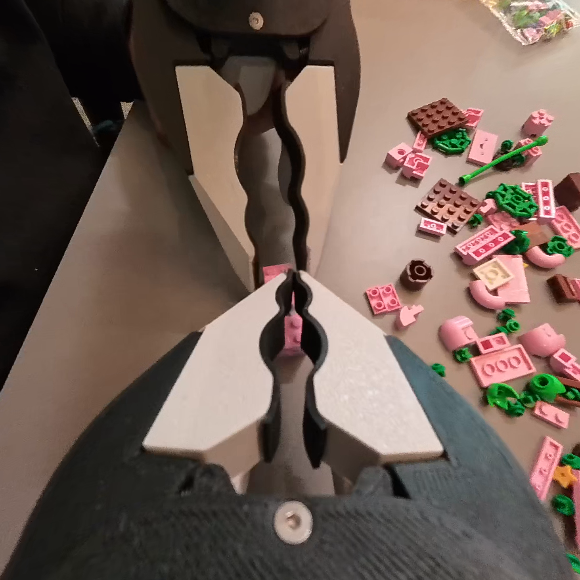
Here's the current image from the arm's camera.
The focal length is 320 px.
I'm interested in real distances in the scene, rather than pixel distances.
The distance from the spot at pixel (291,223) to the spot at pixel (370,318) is 7.9 cm.
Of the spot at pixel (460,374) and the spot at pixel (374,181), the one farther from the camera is the spot at pixel (374,181).
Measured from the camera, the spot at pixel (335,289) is 19.0 cm away.
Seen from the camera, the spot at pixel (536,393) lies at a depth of 16.0 cm.
